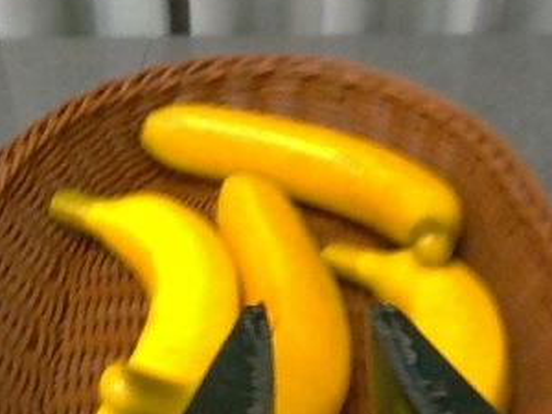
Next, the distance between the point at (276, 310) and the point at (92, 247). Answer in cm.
About 12 cm.
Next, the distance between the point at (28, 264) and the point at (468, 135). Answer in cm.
About 22 cm.
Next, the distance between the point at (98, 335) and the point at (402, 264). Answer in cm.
About 14 cm.
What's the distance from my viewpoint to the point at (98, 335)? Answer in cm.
32 cm, roughly.
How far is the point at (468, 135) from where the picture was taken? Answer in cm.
The camera is 36 cm from the point at (468, 135).
